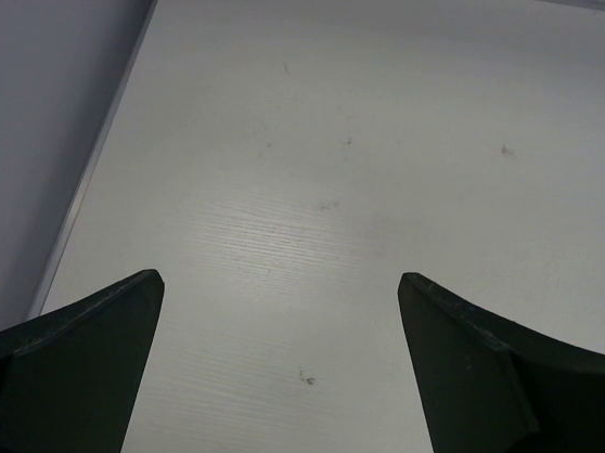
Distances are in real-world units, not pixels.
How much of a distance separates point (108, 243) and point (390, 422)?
13.60 inches

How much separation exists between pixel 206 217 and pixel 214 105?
0.147 meters

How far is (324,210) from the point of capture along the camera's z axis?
477mm

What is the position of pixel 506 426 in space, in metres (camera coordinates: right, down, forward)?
(0.037, 0.036, 0.076)

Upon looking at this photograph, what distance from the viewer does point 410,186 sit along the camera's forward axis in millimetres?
490

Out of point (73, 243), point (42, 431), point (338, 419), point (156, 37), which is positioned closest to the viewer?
point (42, 431)

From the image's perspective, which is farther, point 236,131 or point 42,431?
point 236,131

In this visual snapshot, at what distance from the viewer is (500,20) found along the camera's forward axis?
0.580 m

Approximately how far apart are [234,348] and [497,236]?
1.015 feet

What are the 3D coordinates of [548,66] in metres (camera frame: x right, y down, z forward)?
(0.321, -0.209, 0.555)

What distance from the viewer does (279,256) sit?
0.457m

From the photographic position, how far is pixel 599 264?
464 millimetres

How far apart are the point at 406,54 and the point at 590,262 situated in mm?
333

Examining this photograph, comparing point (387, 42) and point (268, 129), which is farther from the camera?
point (387, 42)

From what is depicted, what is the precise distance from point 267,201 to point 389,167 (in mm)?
148

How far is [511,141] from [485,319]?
48.3 cm

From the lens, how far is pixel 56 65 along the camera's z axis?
1.459 feet

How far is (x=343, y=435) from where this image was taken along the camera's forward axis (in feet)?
1.311

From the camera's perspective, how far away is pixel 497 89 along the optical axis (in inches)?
21.27

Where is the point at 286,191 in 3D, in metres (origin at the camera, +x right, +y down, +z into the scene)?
(-0.018, -0.040, 0.484)

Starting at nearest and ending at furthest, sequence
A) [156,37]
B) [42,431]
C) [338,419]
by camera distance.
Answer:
1. [42,431]
2. [338,419]
3. [156,37]

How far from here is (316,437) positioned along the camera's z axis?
398 mm
